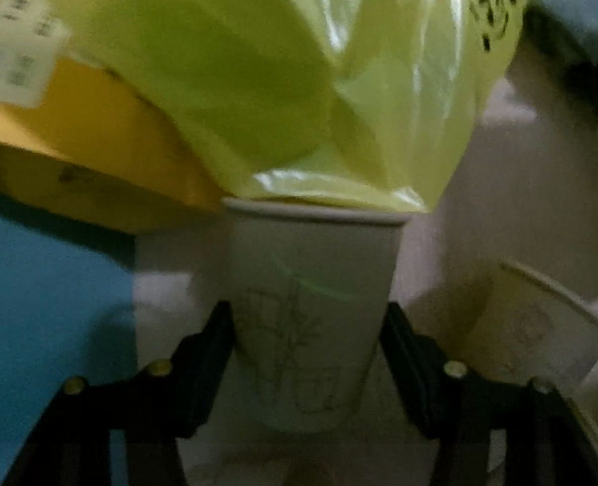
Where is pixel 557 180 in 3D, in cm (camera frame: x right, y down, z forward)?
(15.2, -3.6, 13.3)

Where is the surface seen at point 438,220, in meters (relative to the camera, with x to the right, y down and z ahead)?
(0.075, -0.012, 0.155)

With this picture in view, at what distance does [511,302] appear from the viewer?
10.0 cm

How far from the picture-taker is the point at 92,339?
170 millimetres

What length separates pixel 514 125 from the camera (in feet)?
0.48

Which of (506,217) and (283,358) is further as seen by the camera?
(506,217)

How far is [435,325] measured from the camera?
0.484ft

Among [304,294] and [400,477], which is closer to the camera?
[304,294]

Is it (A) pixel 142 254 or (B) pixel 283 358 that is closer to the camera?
(B) pixel 283 358

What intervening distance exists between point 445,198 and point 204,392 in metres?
0.15

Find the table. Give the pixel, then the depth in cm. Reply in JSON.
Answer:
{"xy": [534, 219], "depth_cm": 13.7}

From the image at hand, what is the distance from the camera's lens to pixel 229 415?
0.17m

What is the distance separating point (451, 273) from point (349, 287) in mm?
88

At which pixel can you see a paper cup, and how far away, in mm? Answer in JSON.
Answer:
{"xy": [312, 309], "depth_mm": 91}

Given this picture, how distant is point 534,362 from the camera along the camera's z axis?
0.272 ft

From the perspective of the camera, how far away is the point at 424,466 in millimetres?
133

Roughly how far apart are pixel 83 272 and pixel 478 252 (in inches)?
9.29

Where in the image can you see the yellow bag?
(307, 55)

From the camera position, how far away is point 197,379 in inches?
3.00

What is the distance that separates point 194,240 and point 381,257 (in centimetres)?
14.7
